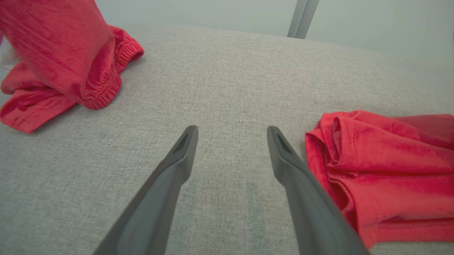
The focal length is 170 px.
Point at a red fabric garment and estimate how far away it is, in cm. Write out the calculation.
Location: (380, 158)
Opposite edges: (379, 115), (379, 242)
Span in the image = 242 - 115 = 127 px
Real span ≈ 10.6 cm
Distance = focal length * real span / span in the image = 170 * 10.6 / 127 = 14.2 cm
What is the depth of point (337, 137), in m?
0.14
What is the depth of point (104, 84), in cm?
17.8
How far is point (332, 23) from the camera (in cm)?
62.3
